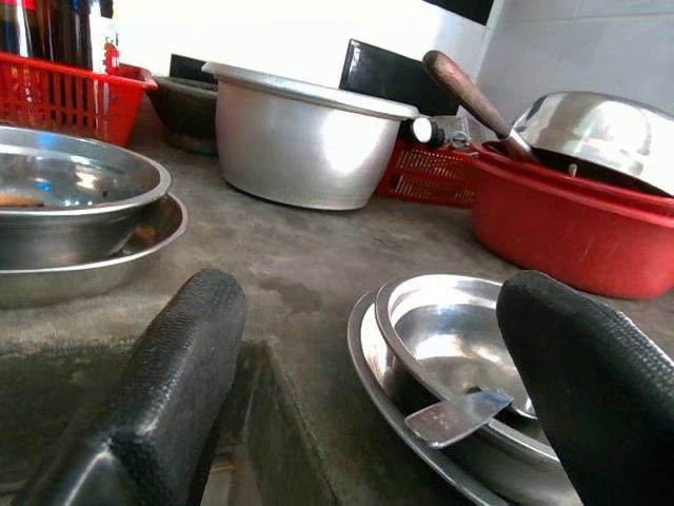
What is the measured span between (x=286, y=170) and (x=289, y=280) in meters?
0.17

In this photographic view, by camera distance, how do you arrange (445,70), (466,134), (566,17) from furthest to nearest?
1. (566,17)
2. (466,134)
3. (445,70)

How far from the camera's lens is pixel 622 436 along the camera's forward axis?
0.212ft

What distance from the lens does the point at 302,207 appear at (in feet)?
1.54

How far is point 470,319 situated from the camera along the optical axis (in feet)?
0.78

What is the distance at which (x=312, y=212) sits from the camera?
0.46 metres

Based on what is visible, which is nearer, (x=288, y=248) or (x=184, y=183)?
(x=288, y=248)

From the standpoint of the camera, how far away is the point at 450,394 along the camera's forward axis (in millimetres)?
148

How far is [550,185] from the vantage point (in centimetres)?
40.1

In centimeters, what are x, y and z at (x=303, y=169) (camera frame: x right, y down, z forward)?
(-3.5, -7.9, 42.7)

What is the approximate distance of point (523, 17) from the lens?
30.87 inches

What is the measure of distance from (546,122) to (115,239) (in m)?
0.42

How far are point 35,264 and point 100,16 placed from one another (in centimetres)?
36.4

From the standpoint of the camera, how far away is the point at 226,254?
308 millimetres

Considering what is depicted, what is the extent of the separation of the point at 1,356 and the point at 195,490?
15.8 cm

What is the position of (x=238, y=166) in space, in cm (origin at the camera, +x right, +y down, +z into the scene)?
(-10.5, -8.6, 44.6)

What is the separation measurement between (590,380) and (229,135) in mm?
424

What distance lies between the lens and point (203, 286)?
0.09 meters

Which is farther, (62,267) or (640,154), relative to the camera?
(640,154)

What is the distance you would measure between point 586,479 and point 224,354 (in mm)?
68

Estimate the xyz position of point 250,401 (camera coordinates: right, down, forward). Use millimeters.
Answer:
(-49, 83, 235)

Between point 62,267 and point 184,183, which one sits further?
point 184,183

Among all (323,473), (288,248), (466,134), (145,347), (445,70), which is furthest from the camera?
(466,134)
